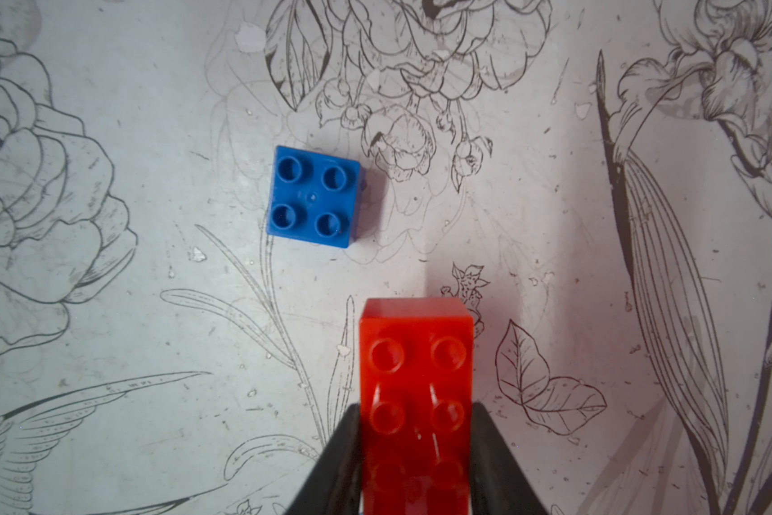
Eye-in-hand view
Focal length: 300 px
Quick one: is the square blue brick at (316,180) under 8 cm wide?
Yes

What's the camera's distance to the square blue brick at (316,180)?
Approximately 114 mm.

